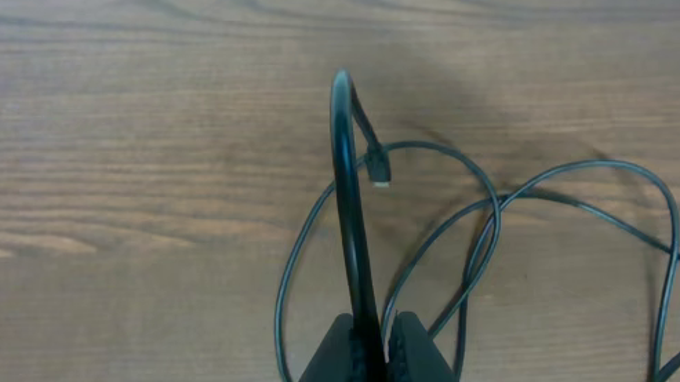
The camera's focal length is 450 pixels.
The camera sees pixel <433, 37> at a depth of 406 millimetres.
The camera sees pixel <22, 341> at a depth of 330 millimetres.
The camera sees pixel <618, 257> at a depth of 322 millimetres.
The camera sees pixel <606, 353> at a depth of 298 millimetres.
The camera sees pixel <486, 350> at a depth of 305 millimetres.
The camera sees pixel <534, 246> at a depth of 329 millimetres.
